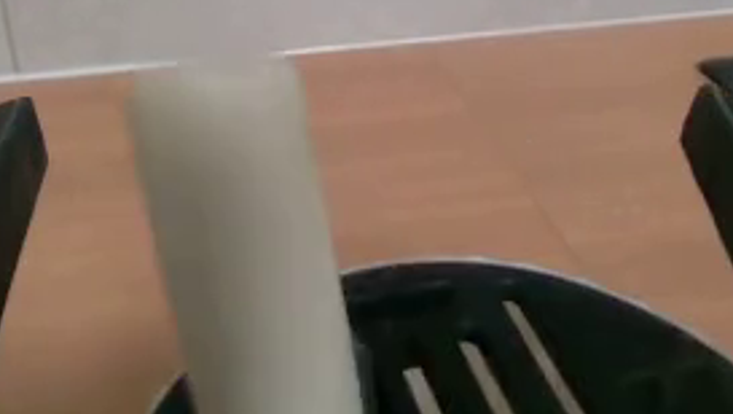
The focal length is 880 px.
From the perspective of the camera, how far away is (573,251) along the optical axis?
528 millimetres

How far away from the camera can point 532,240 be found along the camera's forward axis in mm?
536

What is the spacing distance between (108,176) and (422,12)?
28.8cm

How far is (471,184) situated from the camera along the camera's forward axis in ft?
1.870

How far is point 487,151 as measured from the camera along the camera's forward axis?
596mm

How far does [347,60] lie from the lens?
26.39 inches

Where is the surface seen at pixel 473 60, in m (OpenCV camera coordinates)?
(0.080, -0.112, 0.672)

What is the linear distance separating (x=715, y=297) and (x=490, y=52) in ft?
0.866

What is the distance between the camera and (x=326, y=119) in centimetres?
60.4

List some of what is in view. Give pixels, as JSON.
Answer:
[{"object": "white handle", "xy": [245, 248]}]

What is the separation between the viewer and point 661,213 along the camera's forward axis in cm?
54.1

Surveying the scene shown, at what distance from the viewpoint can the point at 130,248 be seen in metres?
0.483

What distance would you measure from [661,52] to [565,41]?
70 millimetres

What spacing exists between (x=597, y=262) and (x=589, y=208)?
0.120ft

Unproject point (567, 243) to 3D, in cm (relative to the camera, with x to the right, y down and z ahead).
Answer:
(11.8, 2.1, 53.3)
